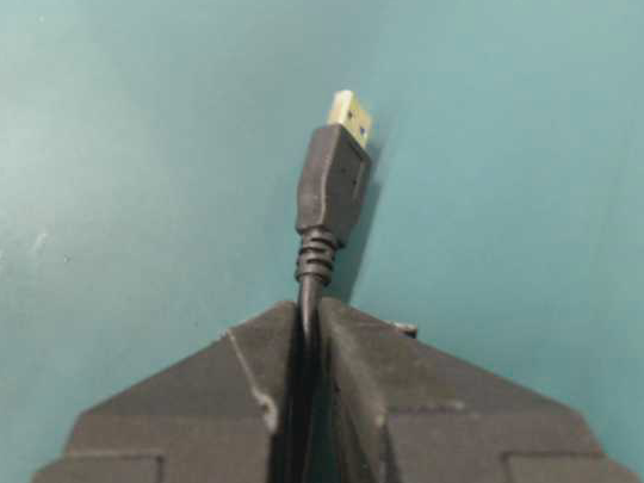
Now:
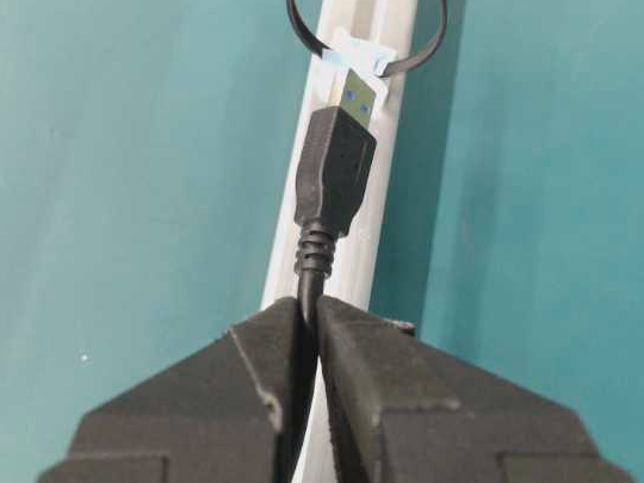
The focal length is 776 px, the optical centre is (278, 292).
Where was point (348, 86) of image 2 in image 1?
moved
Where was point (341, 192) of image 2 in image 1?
moved
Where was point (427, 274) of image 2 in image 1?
out of view
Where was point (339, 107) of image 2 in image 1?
moved
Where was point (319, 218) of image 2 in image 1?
moved
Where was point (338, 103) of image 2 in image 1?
moved
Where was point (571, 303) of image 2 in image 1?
out of view
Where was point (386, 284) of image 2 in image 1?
out of view
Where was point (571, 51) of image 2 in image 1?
out of view
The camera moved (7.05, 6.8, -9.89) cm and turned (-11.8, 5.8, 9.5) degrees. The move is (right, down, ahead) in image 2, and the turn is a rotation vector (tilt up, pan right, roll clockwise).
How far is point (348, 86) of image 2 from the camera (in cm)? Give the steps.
Same point in image 1: it moved, so can't triangulate
Depth ≈ 16.7 cm
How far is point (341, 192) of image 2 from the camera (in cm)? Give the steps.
Same point in image 1: it moved, so can't triangulate
Depth ≈ 16.3 cm
